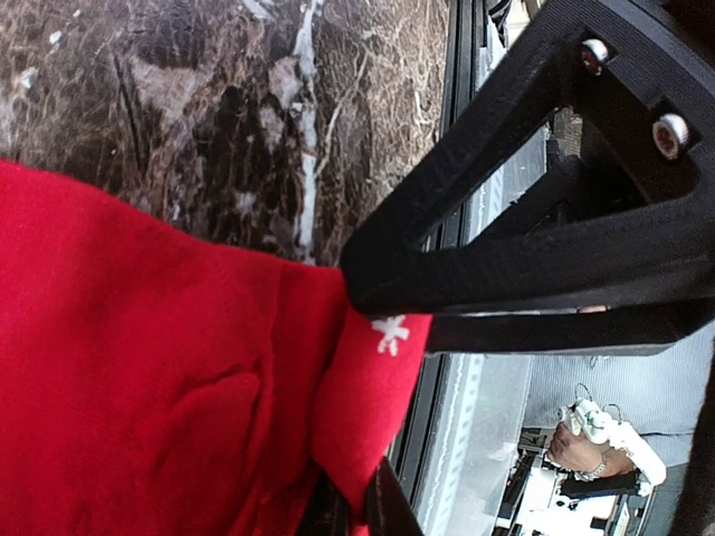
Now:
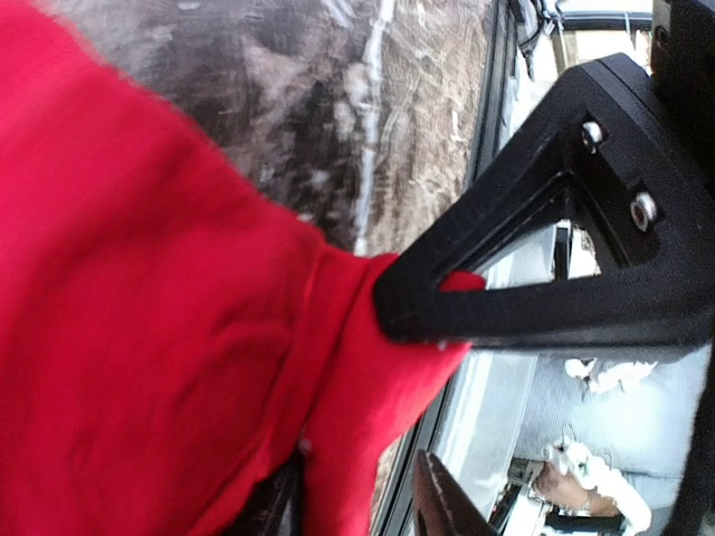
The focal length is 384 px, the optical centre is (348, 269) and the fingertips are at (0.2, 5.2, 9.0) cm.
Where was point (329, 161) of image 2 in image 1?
[257, 179]
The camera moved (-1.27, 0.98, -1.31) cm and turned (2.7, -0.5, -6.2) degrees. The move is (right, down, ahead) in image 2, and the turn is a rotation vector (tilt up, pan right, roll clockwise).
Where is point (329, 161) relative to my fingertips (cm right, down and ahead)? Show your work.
Match in image 1: (257, 179)
Lens distortion: small
Without the rotation = (257, 179) rotated by (-2.7, 0.5, 6.2) degrees = (271, 189)
Parallax in x = 271 - 329 = -58 px
Pixels from centre = 271 - 348 = -77 px
Depth = (focal length * move right - pixels from centre * move ahead) / parallax = (384 * (-1.27) - (-77) * (-1.31)) / (-58) = (-487.68 - 100.87) / (-58) = -588.55 / (-58) = 10.1 cm
Right of the camera = (x - centre x) * depth / focal length = (329 - 348) * 10.1 / 384 = -0.5 cm
Down from the camera = (y - centre y) * depth / focal length = (161 - 269) * 10.1 / 384 = -2.8 cm
Offset = (right, down, depth) - fingertips = (-0.5, -2.8, 10.1) - (0.2, 5.2, 9.0) = (-0.7, -8.0, 1.1) cm
Would closing now pinch that exact spot? no
